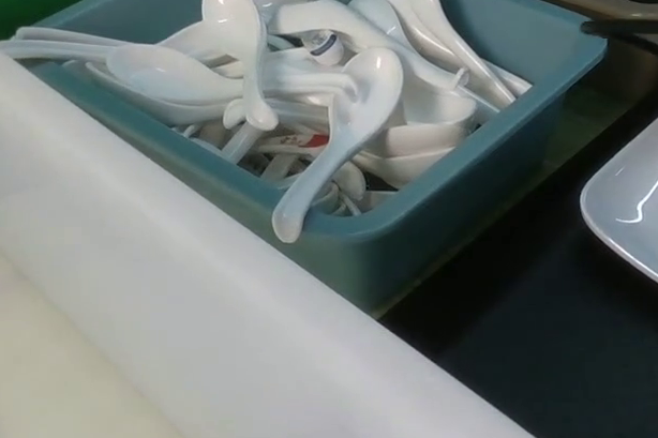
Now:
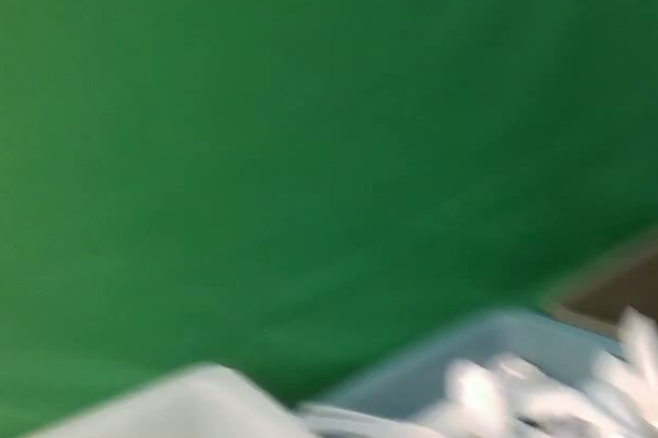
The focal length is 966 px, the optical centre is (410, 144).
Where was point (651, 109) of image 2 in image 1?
out of view
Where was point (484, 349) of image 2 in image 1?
out of view
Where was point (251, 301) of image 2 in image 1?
out of view
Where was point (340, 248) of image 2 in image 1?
out of view
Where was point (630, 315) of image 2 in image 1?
out of view
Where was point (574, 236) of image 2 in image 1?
out of view
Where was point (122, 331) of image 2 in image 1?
out of view
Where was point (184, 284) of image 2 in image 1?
out of view
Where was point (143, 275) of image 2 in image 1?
out of view
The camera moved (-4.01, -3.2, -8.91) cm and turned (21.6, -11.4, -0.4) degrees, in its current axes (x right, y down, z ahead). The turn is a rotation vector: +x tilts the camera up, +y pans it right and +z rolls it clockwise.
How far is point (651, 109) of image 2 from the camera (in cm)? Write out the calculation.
In image 1: out of view, so can't triangulate
Depth ≈ 90.1 cm
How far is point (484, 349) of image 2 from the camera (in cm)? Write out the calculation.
In image 1: out of view, so can't triangulate
Depth ≈ 78.6 cm
